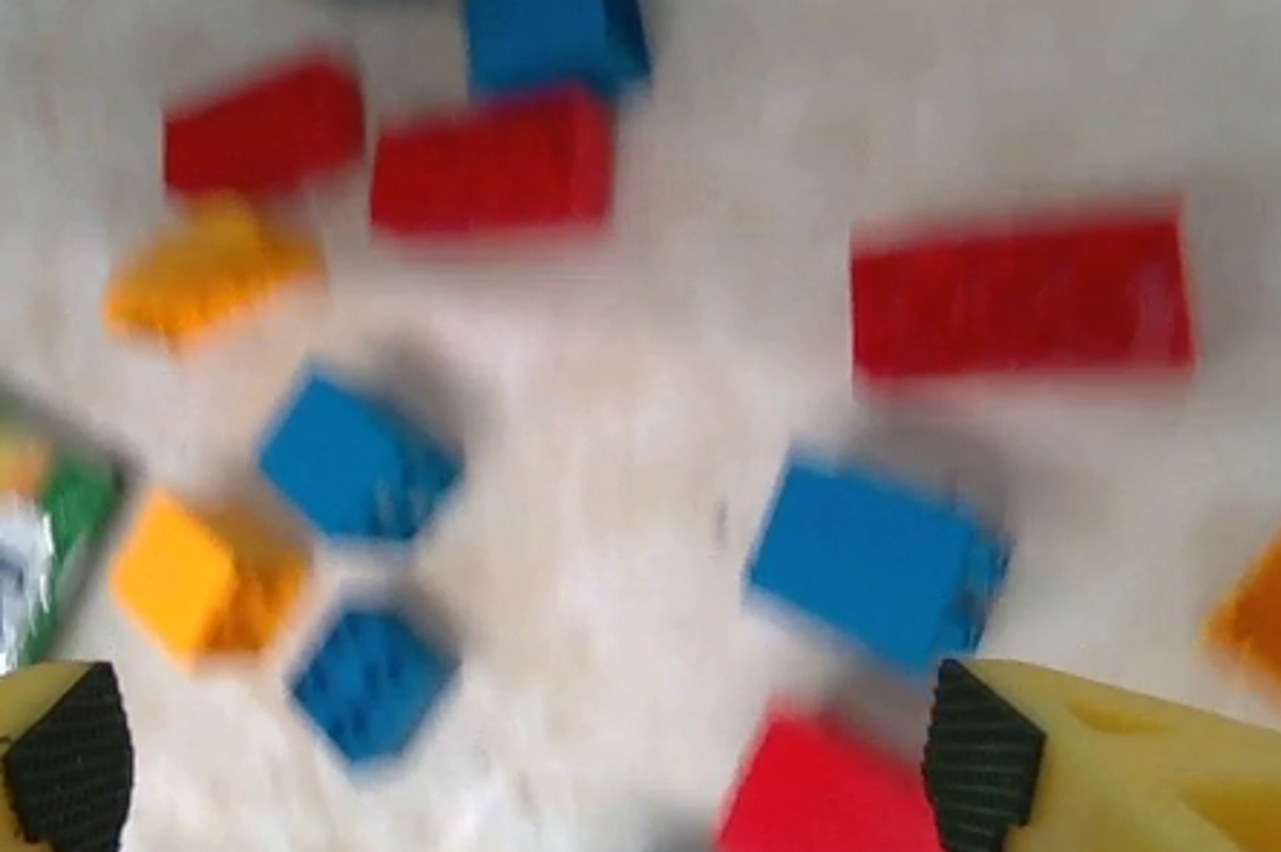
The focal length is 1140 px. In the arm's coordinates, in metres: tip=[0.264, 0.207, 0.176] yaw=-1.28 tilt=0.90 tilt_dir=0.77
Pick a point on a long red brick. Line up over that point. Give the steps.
Long red brick: pixel (1020, 300)
Spot straight below the gripper: (908, 687)
Gap right in the image ~ 0.027 m
Gap up in the image ~ 0.073 m
Image right, in the arm's axes = (cos(yaw), sin(yaw)) = (cos(-1.28), sin(-1.28)) = (0.287, -0.958)
Image up, in the arm's axes = (-sin(yaw), cos(yaw)) = (0.958, 0.287)
Move = gap right * image right + gap up * image up = 0.027 * (0.287, -0.958) + 0.073 * (0.958, 0.287) = (0.078, -0.005) m
Goal = tip + move = (0.264, 0.207) + (0.078, -0.005) = (0.342, 0.202) m
Distance to move = sqrt(0.078**2 + (-0.005)**2) = 0.078 m
Lined up to begin with (within 0.02 m)? 0.078 >= 0.02, so no
